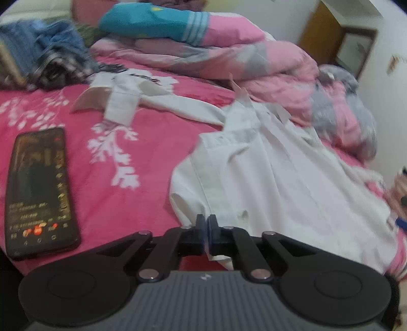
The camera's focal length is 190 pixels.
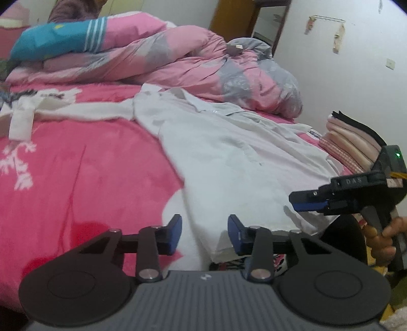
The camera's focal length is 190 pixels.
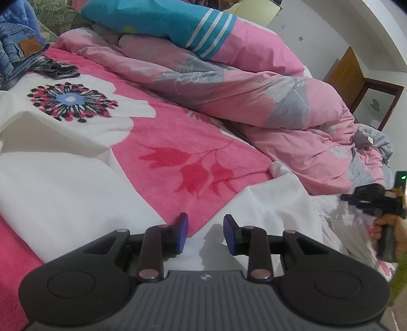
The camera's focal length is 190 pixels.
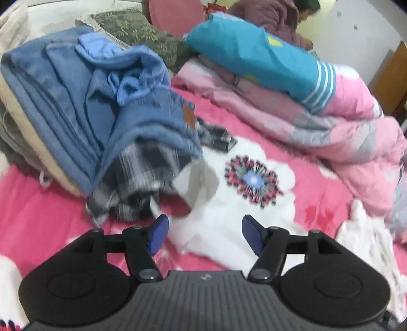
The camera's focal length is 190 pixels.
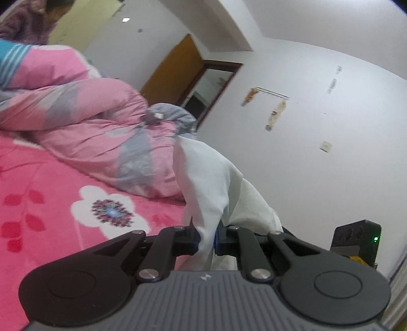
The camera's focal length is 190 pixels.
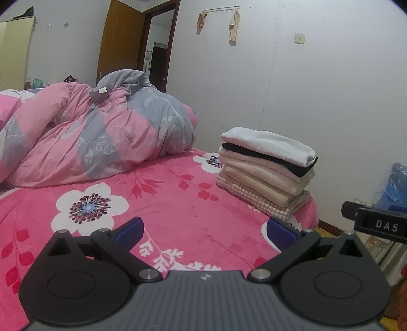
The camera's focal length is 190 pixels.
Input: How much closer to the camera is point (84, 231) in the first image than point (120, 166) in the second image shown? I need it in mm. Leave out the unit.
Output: 98
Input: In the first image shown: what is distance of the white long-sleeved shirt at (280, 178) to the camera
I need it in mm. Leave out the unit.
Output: 277
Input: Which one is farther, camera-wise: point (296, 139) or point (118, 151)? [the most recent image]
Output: point (296, 139)
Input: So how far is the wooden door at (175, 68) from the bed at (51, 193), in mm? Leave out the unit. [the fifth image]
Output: 2484
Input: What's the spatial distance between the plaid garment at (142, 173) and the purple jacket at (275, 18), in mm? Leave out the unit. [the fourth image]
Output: 846
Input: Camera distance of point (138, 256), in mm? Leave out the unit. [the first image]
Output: 74
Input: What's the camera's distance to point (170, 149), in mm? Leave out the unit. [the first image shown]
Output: 251
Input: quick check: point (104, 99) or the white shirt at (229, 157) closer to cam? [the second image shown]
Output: white shirt at (229, 157)
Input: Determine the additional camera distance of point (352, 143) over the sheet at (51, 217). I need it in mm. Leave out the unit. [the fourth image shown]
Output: 291
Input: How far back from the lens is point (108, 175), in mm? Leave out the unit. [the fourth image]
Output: 172
